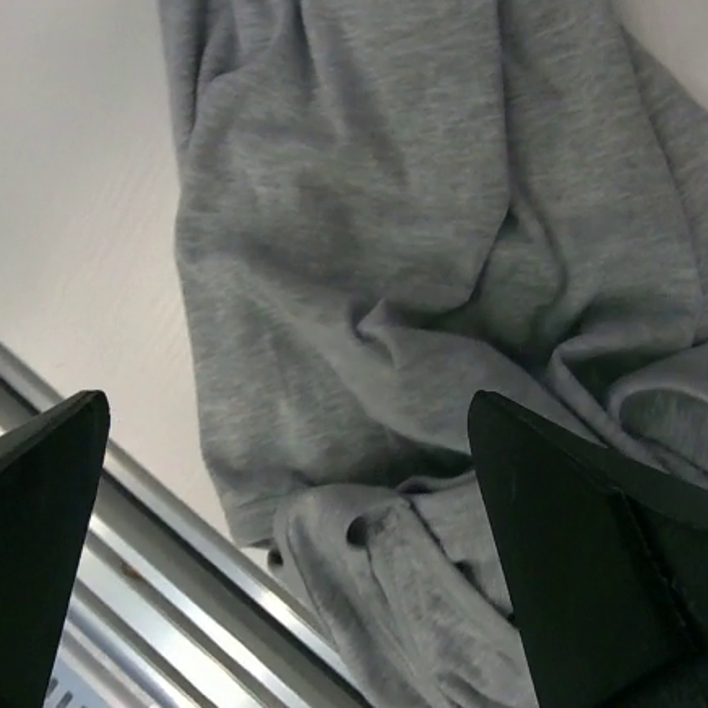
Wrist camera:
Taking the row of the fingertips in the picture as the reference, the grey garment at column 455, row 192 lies above it.
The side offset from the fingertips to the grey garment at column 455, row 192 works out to 5.6cm to the right.
